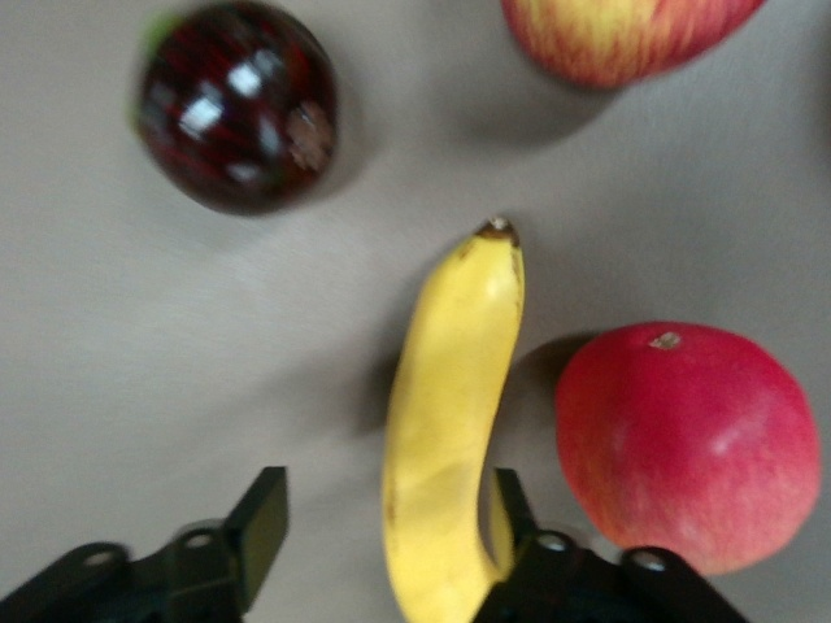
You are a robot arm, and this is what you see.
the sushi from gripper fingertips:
not in the image
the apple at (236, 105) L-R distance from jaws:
left 38 mm
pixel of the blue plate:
no blue plate visible
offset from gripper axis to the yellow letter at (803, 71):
not found
